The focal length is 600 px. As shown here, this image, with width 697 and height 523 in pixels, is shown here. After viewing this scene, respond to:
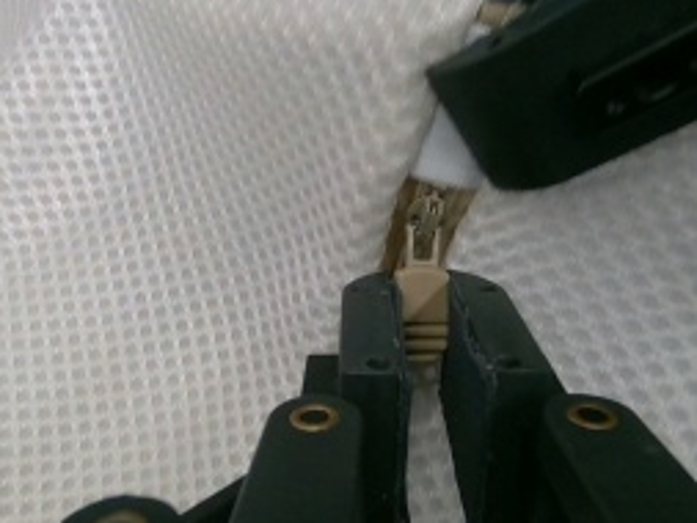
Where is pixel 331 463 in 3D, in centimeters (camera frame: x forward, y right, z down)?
(6.0, -0.2, 2.1)

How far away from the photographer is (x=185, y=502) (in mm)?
107

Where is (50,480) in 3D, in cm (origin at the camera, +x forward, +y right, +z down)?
(11.7, -5.9, 4.3)

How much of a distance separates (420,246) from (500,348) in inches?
1.57

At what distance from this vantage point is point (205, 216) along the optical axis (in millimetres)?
147

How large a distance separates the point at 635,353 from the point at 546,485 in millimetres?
56

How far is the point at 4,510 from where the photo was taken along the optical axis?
0.113 meters

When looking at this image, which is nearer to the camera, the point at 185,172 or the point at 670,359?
the point at 670,359

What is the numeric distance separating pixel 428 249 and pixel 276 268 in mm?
42

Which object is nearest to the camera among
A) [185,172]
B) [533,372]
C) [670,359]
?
[533,372]

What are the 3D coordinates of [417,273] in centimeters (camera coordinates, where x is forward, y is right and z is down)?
(9.7, 1.1, 0.2)

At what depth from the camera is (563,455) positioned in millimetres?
59

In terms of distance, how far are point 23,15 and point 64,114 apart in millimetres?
63

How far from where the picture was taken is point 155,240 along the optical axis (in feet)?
0.480

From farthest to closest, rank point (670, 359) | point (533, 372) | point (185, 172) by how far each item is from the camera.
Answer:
point (185, 172)
point (670, 359)
point (533, 372)

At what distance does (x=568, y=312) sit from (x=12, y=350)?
0.391 feet

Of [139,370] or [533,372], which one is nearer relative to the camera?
[533,372]

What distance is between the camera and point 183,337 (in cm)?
13.3

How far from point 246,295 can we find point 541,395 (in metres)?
0.083

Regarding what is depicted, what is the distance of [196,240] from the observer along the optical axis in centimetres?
14.5

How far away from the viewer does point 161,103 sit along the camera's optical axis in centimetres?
15.4

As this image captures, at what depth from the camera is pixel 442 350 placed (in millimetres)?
96
